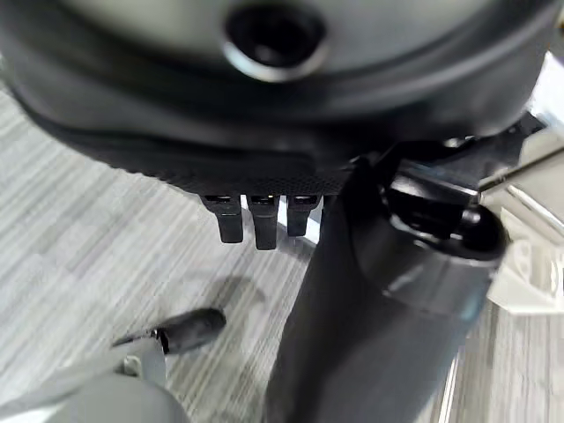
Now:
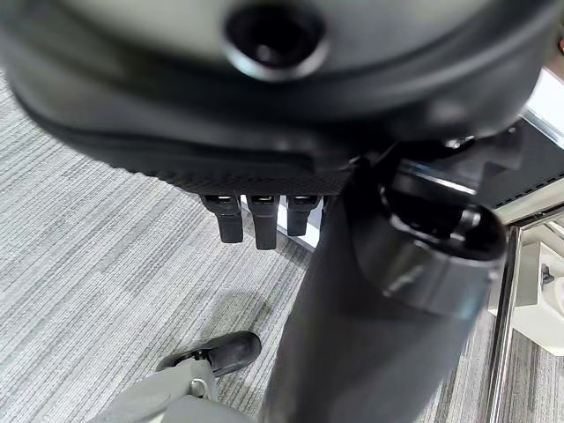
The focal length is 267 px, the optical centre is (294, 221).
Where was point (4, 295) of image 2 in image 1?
out of view
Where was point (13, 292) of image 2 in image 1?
out of view
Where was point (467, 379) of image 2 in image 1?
hidden
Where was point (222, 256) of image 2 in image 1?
[175, 239]
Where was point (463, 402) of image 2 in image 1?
hidden
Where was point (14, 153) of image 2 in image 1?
out of view
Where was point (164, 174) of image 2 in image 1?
on the gripper
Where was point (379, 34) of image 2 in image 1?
on the gripper
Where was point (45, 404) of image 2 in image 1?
out of view
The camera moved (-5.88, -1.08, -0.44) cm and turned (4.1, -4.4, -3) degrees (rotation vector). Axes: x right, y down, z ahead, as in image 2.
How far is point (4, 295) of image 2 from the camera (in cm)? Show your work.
In image 1: out of view, so can't triangulate
Depth by eye ≈ 51.6 cm
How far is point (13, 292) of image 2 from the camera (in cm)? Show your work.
In image 1: out of view, so can't triangulate
Depth by eye ≈ 52.2 cm
